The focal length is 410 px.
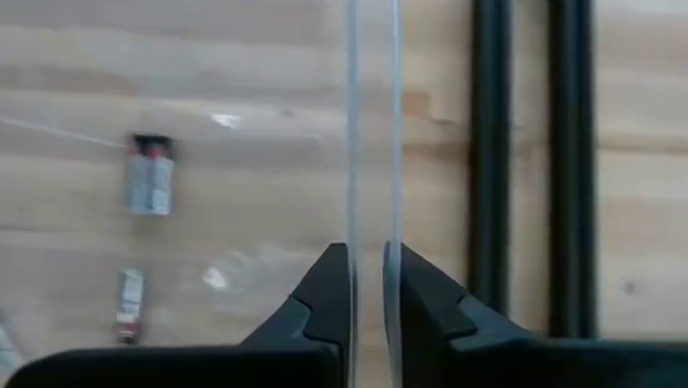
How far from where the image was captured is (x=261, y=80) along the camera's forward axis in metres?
0.274

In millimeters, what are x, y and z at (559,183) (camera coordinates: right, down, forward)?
(139, -7, 269)

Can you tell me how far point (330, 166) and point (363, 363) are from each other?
0.128 metres

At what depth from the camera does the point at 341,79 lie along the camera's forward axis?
27.8 centimetres

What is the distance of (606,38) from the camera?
287 millimetres

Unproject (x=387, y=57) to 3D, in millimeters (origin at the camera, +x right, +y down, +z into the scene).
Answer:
(29, -93, 282)

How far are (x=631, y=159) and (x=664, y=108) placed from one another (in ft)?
0.146

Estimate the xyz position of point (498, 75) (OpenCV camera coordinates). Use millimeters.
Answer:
(101, -78, 272)

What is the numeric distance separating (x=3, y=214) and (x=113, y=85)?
108mm

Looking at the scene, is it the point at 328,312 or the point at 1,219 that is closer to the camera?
the point at 328,312

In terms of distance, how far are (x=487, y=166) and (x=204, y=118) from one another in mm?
187

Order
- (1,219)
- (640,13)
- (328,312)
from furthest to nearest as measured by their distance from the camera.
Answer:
(640,13)
(1,219)
(328,312)

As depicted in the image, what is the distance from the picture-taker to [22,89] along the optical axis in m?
0.262

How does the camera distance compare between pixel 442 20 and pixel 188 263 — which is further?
pixel 442 20

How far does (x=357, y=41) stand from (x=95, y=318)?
0.249 metres

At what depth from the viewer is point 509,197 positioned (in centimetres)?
26.8

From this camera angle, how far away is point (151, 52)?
0.886 feet

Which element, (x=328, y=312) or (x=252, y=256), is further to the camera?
(x=252, y=256)

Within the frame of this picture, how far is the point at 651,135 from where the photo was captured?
11.19 inches

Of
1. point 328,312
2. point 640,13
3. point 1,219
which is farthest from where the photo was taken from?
point 640,13

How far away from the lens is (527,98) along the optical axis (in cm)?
28.1

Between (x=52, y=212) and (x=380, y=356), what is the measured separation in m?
0.231

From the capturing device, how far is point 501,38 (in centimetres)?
27.5
